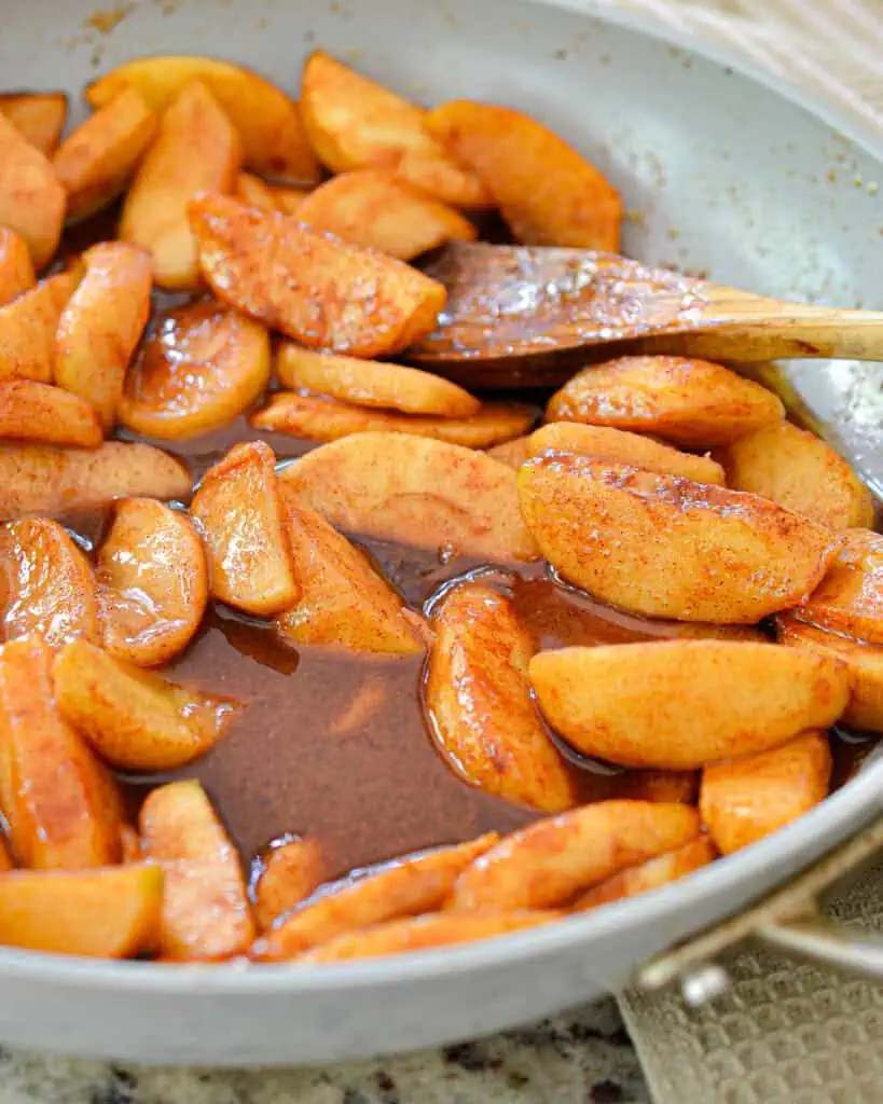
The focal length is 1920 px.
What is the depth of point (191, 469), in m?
0.494
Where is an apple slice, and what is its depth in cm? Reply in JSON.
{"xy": [415, 495], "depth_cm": 47.3}
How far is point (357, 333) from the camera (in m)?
0.516
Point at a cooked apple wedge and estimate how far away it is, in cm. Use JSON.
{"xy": [687, 698], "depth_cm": 40.9}
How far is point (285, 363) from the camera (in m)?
0.519
